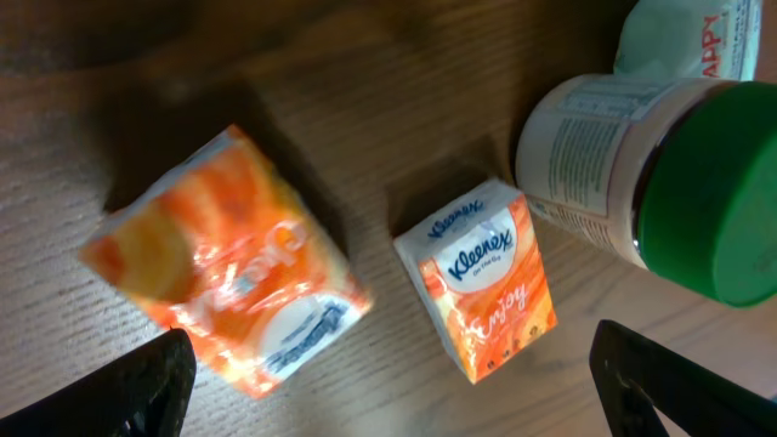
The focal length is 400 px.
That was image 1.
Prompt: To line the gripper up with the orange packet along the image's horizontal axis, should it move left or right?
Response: left

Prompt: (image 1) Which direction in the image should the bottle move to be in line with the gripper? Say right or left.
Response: left

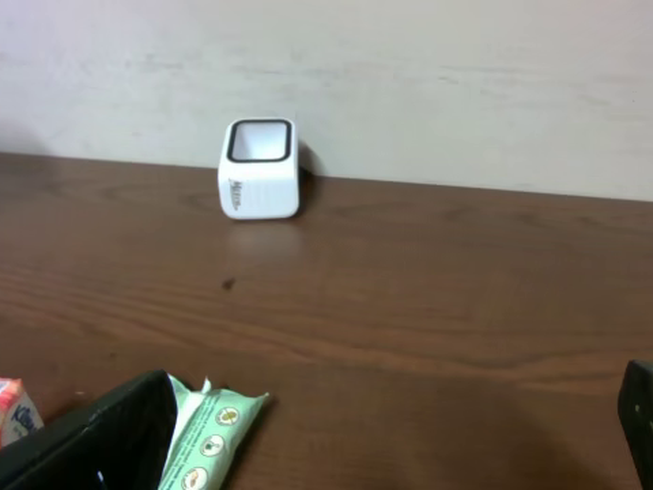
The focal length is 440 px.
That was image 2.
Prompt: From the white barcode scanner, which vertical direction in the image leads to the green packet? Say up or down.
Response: down

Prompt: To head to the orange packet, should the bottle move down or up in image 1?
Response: down

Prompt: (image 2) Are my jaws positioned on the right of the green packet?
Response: yes

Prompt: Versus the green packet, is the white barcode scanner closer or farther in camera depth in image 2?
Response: farther

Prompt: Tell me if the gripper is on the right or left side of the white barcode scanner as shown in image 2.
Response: right

